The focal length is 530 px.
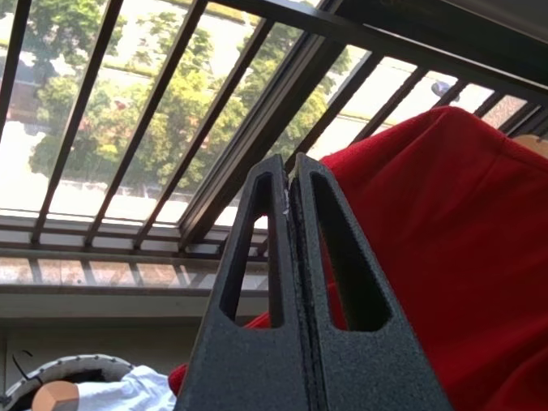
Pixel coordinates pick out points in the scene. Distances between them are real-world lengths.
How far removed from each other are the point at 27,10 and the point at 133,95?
26.2cm

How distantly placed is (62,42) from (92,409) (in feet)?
2.42

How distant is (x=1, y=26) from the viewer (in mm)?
855

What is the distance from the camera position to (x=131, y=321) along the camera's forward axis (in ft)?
5.04

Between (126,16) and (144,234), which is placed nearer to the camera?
(126,16)

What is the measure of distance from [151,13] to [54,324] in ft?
3.04

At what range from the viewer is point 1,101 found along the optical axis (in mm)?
970

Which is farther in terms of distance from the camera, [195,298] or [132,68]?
[195,298]

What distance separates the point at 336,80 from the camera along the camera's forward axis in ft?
3.80

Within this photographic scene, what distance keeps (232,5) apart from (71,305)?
0.93 m

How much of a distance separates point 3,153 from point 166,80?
38.4cm

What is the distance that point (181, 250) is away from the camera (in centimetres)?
145.2

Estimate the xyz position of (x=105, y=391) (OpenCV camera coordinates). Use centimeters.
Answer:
(-35.8, 39.4, 110.8)

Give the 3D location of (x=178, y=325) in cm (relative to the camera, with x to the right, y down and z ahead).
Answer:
(-30.1, 37.8, 165.9)

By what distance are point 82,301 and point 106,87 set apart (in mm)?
607

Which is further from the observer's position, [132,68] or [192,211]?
[192,211]

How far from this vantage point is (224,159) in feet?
4.25

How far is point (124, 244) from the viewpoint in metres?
1.37

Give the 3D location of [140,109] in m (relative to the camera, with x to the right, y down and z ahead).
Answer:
(-0.279, -0.202, 1.088)

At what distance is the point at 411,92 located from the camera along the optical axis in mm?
1237

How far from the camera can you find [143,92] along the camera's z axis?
1.06 meters
